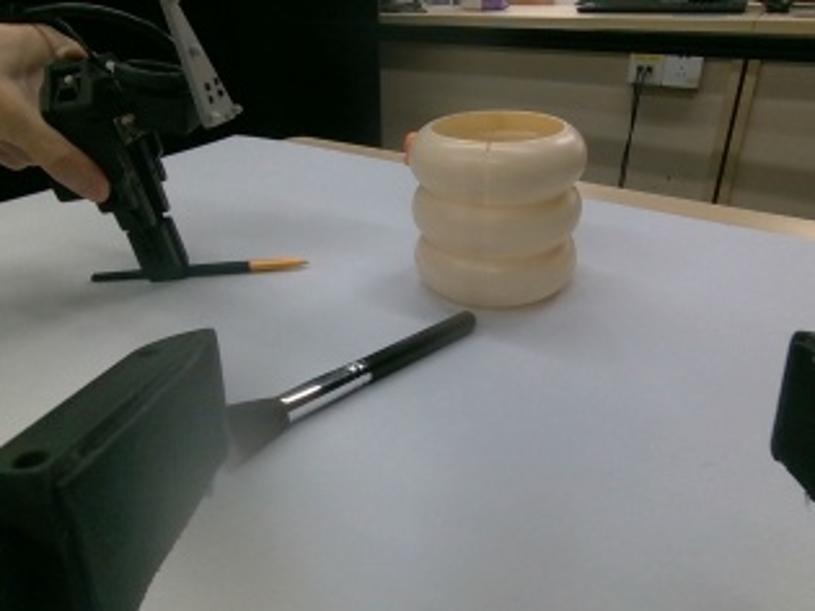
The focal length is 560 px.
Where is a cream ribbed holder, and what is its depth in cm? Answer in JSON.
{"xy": [495, 159], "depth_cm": 28.8}
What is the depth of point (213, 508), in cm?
21.7
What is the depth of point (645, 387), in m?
0.274
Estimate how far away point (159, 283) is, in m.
0.378
